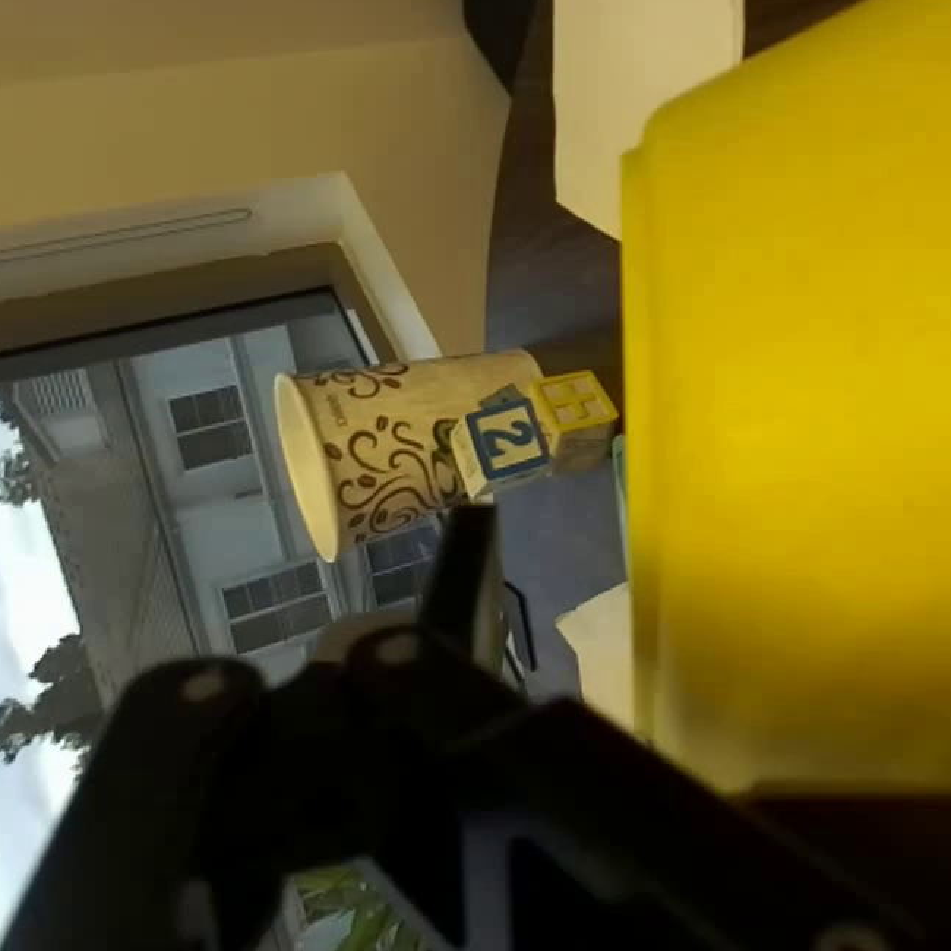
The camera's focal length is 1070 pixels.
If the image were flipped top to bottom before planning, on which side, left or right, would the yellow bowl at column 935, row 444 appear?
right
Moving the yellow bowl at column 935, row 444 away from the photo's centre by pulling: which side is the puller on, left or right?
right
